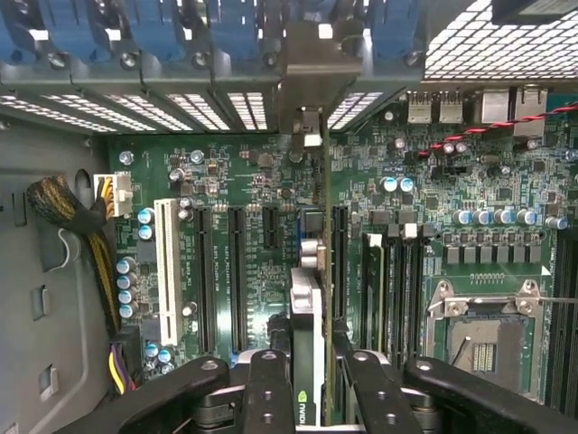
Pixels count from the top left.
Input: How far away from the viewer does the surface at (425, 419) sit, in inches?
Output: The surface at (425, 419) sits about 3.7 in away.
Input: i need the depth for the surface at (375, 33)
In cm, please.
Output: Roughly 9.2 cm from the viewpoint.
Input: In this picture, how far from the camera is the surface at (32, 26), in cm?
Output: That's 9.5 cm.
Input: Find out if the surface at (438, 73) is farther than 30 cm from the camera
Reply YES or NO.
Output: NO
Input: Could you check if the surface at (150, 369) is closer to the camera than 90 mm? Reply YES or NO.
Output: NO
